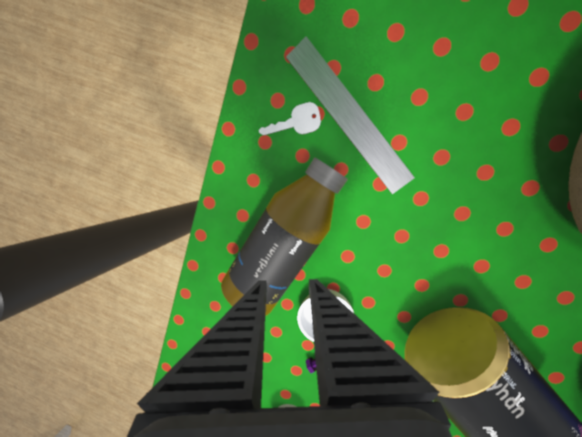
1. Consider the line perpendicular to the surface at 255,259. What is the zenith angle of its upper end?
approx. 22 deg
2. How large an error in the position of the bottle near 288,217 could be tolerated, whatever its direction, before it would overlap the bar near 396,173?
approx. 0.026 metres
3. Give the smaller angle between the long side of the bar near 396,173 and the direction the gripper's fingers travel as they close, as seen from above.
approx. 51 deg
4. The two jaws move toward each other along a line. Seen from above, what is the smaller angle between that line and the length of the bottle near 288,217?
approx. 57 deg
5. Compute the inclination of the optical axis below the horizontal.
approx. 75 deg
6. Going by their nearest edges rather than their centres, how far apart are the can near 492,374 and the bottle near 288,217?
approx. 0.112 metres
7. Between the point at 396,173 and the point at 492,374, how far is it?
approx. 0.146 metres
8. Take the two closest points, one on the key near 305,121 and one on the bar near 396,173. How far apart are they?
approx. 0.005 metres
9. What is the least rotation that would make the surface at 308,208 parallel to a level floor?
approx. 27 deg
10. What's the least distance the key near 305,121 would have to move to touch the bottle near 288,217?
approx. 0.028 metres
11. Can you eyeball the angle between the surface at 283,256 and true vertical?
approx. 76 deg
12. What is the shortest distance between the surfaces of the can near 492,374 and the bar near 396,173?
approx. 0.110 metres
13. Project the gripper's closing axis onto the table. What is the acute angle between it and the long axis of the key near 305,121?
approx. 12 deg
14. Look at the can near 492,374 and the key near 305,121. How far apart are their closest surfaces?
approx. 0.190 metres
